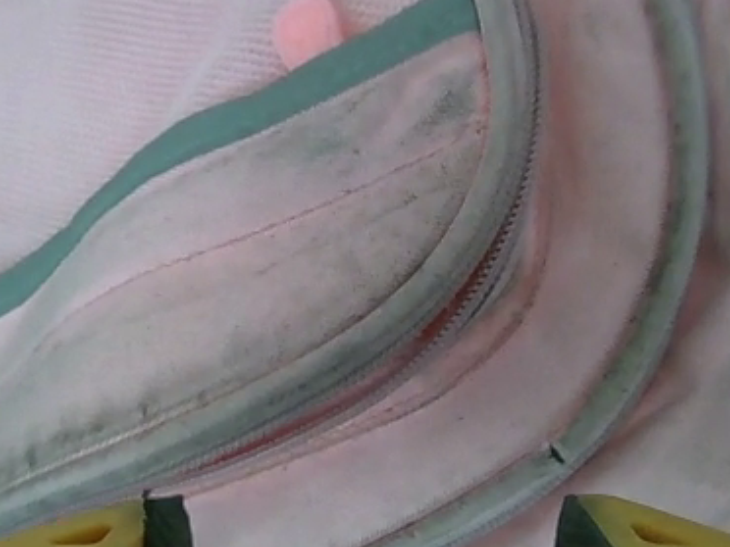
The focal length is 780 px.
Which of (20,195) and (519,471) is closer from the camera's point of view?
(519,471)

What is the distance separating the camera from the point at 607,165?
0.515 ft

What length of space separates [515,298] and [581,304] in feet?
0.047

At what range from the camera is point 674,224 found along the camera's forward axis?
0.157 meters

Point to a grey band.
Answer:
[138, 167]

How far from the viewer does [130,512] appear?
3.35 inches

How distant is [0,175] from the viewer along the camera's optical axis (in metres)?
0.203

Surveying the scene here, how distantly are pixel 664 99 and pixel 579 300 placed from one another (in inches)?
1.80

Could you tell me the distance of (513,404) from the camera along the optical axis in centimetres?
15.4

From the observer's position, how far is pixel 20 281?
195 millimetres

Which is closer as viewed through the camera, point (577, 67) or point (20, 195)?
point (577, 67)

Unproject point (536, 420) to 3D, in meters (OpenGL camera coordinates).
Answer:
(0.034, -0.029, -0.153)

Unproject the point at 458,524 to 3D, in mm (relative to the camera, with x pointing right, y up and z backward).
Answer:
(19, -50, -156)

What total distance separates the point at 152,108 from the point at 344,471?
0.317ft

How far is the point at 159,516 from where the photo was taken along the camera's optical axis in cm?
8.5

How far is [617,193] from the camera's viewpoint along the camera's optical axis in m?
0.157

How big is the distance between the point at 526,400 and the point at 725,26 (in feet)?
0.299
